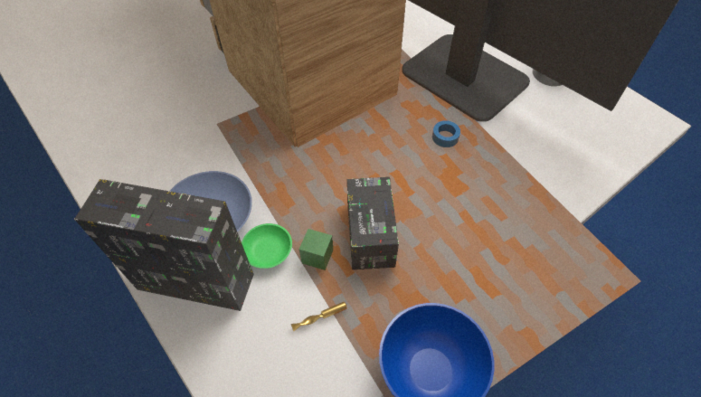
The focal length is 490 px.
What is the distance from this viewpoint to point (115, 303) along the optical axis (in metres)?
1.404

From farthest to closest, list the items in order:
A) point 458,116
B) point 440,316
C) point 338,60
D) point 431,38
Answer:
1. point 431,38
2. point 458,116
3. point 338,60
4. point 440,316

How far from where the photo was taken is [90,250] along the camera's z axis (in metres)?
1.503

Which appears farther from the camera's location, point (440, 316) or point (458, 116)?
point (458, 116)

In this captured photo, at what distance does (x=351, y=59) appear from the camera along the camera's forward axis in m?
0.817

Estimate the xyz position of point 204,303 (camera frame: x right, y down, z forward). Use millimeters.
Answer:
(-214, 154, 721)

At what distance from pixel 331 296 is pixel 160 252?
25.3 centimetres

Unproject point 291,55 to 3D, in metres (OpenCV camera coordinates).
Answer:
(-0.088, -0.214, 0.732)

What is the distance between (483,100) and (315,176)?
364 mm

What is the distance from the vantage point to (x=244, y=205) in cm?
80.4

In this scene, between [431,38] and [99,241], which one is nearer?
[99,241]

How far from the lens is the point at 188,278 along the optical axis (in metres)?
0.650

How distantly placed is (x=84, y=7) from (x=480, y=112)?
36.85 inches

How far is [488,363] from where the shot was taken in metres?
0.617

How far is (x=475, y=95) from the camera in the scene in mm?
951

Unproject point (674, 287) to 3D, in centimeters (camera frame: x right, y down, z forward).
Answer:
(94.4, 25.8, 141.3)

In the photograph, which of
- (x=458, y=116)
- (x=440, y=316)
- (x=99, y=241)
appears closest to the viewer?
(x=99, y=241)

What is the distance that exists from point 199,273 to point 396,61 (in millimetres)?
519

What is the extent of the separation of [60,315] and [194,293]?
0.935 metres

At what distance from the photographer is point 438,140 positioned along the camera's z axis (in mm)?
883

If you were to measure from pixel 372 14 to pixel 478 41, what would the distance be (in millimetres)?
222

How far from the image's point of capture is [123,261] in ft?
2.141

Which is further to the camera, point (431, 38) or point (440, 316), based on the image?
point (431, 38)
